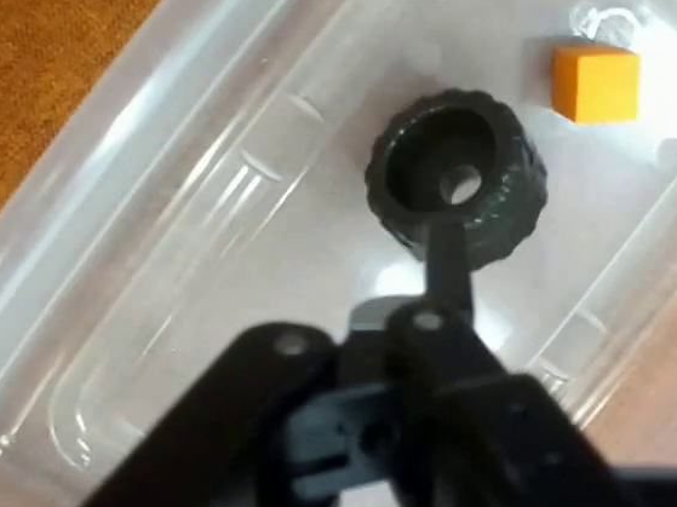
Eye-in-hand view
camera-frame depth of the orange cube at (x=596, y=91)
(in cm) 32.5 centimetres
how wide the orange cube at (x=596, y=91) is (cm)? 3.2 centimetres
